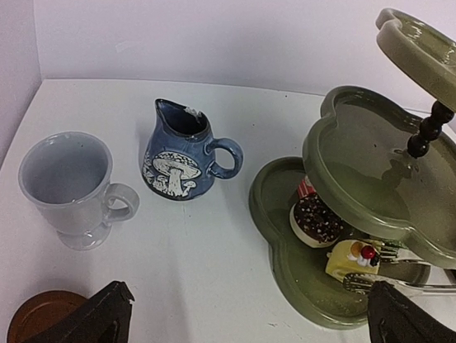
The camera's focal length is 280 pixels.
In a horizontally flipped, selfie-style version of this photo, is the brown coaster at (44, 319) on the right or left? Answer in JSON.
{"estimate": "right"}
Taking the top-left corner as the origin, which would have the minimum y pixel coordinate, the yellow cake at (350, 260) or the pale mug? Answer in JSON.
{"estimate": "the pale mug"}
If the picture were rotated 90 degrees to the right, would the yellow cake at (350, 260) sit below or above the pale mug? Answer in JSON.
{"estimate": "below"}
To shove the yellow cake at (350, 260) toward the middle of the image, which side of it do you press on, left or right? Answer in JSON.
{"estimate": "right"}
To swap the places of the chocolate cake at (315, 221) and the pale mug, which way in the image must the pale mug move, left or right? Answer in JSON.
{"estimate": "right"}
